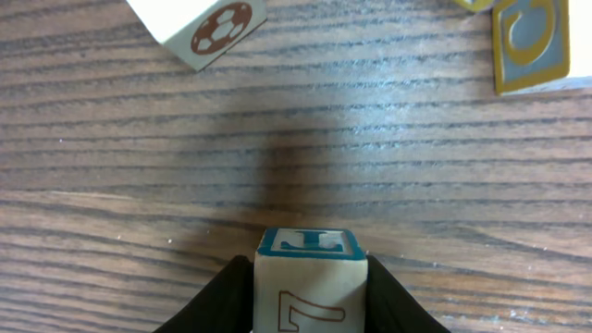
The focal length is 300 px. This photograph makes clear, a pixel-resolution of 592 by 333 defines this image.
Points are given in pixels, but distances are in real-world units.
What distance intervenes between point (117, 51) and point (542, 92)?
149 mm

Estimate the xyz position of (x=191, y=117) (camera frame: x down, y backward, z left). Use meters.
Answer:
(-0.017, -0.106, 0.037)

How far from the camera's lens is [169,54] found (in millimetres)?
105

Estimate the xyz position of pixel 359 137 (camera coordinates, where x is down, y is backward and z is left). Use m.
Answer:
(-0.010, -0.105, -0.022)

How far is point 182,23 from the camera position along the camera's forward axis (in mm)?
76

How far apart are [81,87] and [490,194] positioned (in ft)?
0.49

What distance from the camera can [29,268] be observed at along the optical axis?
0.11m

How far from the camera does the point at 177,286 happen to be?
110 millimetres

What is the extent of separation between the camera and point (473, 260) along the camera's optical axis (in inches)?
4.19

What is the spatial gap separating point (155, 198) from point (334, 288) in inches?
2.80

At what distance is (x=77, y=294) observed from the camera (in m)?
0.11

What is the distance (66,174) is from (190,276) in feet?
0.19

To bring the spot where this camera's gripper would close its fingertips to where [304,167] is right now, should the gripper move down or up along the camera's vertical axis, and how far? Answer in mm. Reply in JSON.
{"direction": "up", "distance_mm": 33}

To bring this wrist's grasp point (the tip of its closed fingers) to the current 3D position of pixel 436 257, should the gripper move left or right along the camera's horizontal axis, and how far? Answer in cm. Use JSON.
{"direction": "right", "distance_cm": 5.1}

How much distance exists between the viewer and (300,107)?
0.10 m

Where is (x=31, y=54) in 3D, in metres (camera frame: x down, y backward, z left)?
(-0.041, -0.107, 0.095)

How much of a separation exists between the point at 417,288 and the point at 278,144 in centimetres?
7.2

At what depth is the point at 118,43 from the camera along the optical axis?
0.346 ft

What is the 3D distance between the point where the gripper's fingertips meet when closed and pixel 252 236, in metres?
0.02

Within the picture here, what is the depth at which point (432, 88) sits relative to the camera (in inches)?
4.05

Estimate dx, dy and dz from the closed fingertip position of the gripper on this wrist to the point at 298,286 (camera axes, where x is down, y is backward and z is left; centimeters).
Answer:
(-0.3, 1.9, -0.1)

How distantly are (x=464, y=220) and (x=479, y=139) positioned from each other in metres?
0.03
